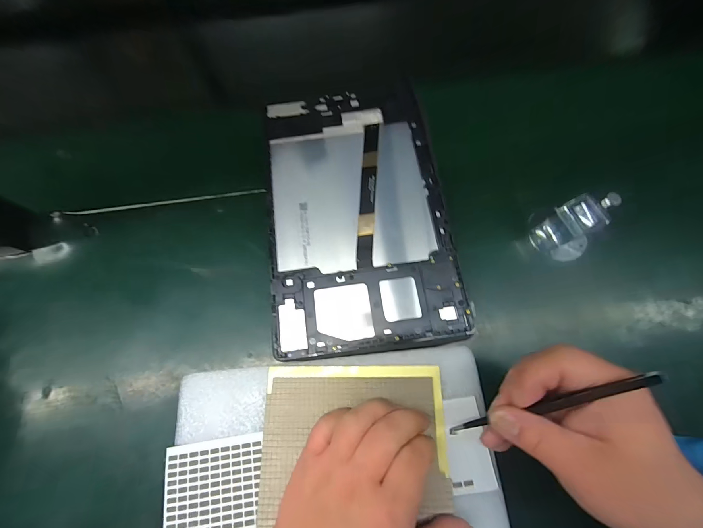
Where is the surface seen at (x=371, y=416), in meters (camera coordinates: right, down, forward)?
(0.015, 0.108, 0.213)

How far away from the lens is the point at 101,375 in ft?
0.874

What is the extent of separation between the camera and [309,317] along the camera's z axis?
232 mm

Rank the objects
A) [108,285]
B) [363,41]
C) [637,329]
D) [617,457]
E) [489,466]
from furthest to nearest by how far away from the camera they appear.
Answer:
[363,41], [108,285], [637,329], [489,466], [617,457]

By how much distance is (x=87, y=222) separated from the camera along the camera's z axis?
0.307 meters

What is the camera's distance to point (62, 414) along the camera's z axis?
0.257m

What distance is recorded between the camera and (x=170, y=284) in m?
0.289

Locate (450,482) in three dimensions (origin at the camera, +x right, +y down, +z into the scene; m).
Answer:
(0.073, 0.161, 0.222)

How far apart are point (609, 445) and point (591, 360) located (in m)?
0.045

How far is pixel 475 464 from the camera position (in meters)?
0.226

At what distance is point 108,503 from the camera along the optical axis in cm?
23.5

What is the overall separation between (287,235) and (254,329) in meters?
0.093

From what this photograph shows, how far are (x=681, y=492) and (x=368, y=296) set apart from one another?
199mm

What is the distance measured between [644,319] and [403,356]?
216 millimetres

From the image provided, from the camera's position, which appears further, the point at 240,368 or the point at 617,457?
the point at 240,368

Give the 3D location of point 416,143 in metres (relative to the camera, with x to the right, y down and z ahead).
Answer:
(0.059, -0.110, 0.274)

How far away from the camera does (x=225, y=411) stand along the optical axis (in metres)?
0.243

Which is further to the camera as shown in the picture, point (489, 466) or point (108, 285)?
point (108, 285)

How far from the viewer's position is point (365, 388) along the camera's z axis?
24.5 centimetres

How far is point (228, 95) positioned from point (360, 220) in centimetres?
89.7

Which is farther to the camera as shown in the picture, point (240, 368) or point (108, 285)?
point (108, 285)

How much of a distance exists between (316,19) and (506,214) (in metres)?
0.920

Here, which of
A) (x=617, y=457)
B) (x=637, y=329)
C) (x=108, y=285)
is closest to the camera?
(x=617, y=457)
